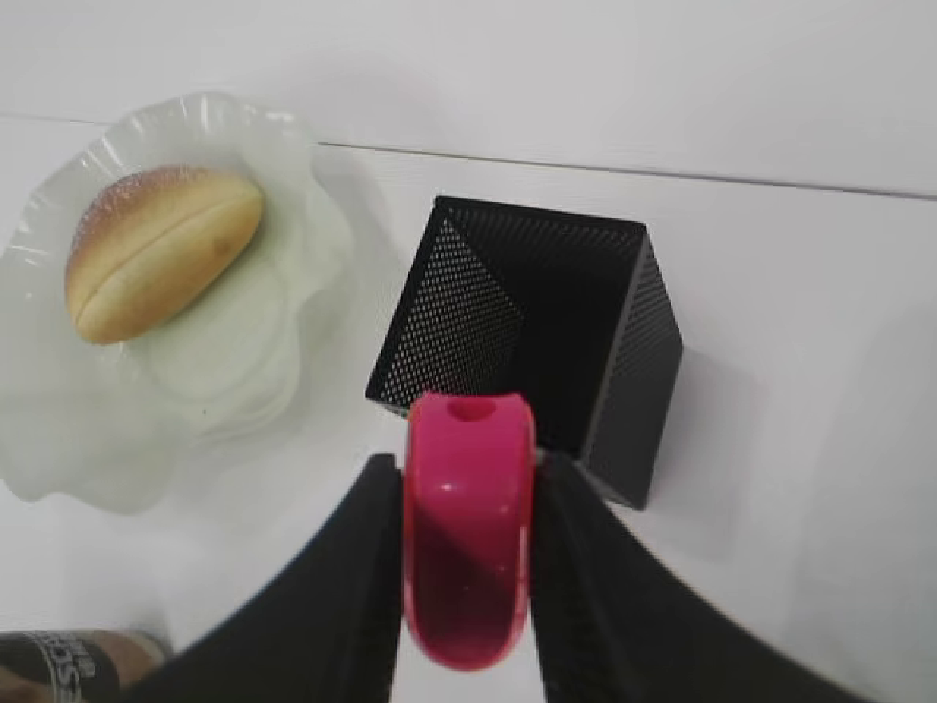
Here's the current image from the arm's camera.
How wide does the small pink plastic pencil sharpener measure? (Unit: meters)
0.019 m.
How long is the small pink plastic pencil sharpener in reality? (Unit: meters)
0.042 m.
